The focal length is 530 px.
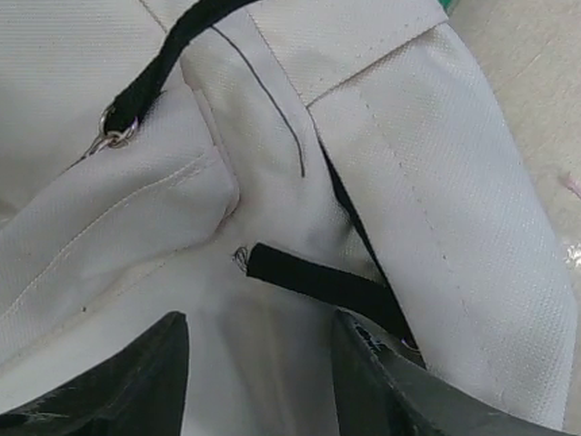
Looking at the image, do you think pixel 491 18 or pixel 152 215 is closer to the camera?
pixel 152 215

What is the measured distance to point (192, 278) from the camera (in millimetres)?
161

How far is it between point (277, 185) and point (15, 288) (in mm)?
78

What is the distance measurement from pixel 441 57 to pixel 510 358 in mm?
81

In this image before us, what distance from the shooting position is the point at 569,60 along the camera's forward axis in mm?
185

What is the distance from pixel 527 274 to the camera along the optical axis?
0.132 metres

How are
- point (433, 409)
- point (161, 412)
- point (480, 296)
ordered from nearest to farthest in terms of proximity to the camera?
1. point (433, 409)
2. point (161, 412)
3. point (480, 296)

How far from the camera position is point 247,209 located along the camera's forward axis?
15.0cm

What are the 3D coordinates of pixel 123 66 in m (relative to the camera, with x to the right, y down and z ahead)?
(-0.047, -0.043, 0.151)

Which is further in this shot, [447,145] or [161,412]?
[447,145]

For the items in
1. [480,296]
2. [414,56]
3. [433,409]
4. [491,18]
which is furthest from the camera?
[491,18]

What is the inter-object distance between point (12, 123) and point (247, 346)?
9.6 centimetres

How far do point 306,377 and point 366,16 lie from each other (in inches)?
4.11

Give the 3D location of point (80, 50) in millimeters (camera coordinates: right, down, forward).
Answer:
(-60, -48, 152)

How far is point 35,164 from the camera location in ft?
0.506

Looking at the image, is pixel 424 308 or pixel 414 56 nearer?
pixel 424 308

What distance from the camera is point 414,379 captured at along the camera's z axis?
0.093 m

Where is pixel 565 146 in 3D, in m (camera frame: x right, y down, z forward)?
(0.092, -0.024, 0.184)

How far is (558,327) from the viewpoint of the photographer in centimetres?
12.9

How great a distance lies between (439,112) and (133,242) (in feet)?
0.297

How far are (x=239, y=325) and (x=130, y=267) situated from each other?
0.037 m

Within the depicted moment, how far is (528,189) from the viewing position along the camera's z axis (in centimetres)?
14.3

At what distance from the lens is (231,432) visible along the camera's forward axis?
0.160 metres
